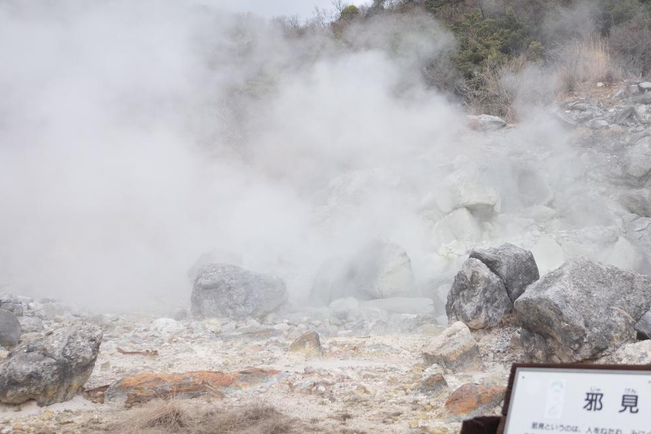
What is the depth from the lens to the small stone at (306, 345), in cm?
430.9
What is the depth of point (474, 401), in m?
2.904
